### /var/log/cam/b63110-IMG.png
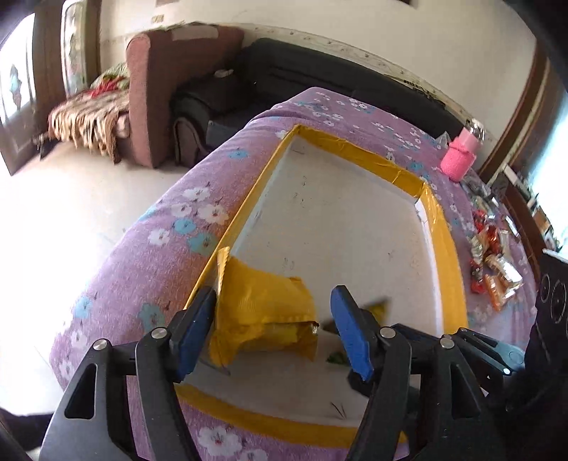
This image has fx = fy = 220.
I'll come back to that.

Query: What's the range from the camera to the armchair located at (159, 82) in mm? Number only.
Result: 845
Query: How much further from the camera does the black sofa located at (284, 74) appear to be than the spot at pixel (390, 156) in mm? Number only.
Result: 879
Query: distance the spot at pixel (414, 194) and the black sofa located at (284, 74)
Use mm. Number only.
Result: 1408
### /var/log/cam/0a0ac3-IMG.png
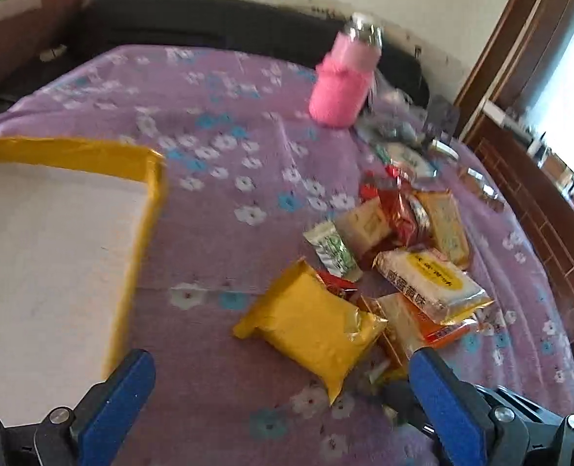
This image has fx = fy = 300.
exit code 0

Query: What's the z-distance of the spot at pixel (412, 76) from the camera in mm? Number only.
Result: 1329
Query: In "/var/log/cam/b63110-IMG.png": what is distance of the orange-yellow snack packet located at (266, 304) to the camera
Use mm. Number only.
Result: 113
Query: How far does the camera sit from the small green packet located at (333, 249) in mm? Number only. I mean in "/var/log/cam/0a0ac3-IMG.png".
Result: 233
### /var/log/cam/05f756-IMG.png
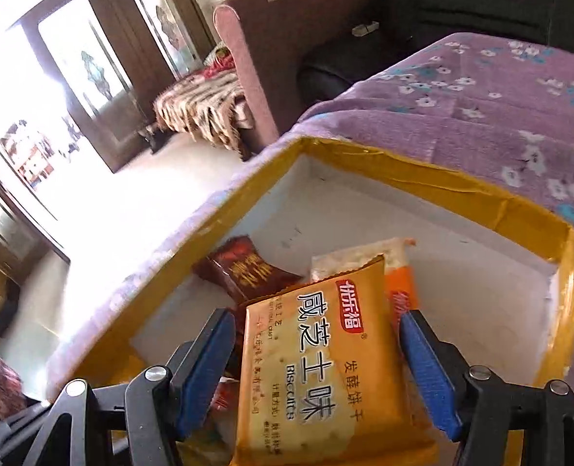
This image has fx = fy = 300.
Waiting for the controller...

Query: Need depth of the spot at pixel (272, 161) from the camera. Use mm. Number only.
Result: 230
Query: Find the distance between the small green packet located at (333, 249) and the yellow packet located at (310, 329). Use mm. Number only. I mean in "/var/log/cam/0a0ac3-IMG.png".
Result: 79
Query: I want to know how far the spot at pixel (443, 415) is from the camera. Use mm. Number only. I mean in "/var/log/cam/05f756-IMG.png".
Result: 60
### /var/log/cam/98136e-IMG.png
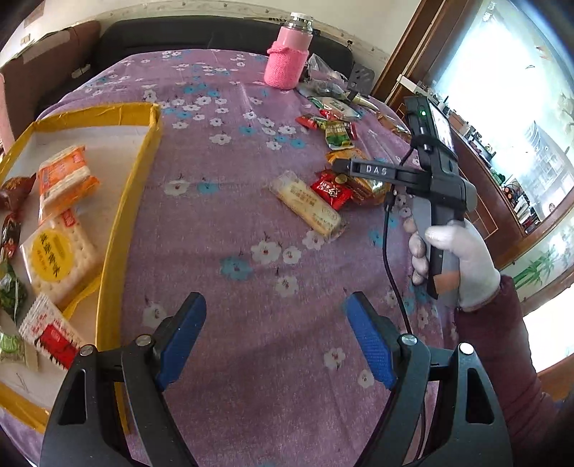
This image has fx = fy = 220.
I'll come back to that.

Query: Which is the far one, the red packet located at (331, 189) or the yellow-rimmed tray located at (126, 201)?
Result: red packet
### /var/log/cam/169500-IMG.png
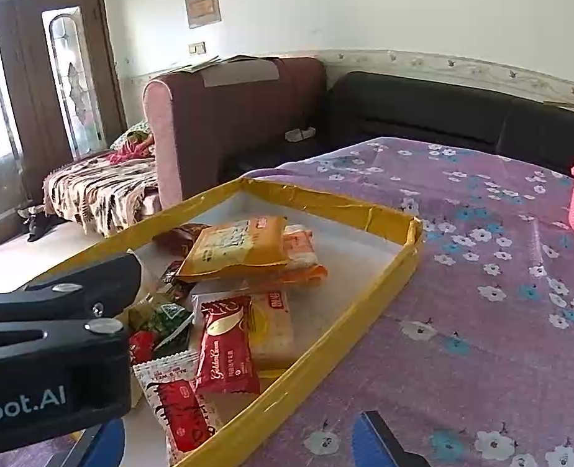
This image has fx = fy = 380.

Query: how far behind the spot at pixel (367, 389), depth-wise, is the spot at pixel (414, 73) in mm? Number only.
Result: 1470
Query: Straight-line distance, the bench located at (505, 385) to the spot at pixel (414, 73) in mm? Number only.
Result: 1788
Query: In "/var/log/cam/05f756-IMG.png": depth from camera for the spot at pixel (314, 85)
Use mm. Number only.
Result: 1169
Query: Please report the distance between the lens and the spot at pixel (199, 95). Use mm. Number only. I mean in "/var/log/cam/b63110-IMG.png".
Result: 977
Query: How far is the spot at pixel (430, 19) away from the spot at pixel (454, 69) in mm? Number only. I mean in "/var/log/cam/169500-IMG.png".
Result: 271
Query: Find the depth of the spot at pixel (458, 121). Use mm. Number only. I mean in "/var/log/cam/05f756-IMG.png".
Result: 232
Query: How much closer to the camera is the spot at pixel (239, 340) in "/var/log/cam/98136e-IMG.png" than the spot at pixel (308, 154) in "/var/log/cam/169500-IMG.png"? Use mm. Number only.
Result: 1499
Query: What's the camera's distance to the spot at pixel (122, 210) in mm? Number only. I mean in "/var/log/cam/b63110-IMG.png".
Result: 1038
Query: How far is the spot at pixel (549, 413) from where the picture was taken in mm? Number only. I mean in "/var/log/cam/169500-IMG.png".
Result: 186
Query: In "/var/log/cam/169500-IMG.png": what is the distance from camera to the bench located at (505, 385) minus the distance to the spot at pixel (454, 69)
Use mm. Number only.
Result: -1346
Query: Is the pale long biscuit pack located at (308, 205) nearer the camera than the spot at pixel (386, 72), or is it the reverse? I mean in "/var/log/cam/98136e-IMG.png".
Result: pale long biscuit pack located at (308, 205)
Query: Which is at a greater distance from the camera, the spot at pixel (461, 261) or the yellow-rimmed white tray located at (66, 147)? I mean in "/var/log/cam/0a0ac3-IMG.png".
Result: spot at pixel (461, 261)
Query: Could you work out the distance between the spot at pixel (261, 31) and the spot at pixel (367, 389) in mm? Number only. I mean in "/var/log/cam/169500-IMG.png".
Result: 2356
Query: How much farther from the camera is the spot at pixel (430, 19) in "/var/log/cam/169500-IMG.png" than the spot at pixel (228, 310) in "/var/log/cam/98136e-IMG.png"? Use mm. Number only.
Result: 1384
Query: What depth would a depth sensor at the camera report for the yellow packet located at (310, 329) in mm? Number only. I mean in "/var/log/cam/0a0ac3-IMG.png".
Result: 170
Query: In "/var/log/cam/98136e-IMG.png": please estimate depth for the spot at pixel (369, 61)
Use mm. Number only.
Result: 1243
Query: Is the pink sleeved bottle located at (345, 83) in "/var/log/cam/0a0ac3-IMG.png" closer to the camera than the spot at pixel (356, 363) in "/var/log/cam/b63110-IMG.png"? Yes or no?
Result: no
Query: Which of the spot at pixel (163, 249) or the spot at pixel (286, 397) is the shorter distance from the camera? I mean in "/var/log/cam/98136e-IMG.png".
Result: spot at pixel (286, 397)
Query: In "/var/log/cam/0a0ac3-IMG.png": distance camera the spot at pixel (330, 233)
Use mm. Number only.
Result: 245
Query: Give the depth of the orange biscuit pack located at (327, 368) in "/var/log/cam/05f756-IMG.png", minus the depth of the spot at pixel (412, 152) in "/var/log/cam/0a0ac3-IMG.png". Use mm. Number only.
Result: -347
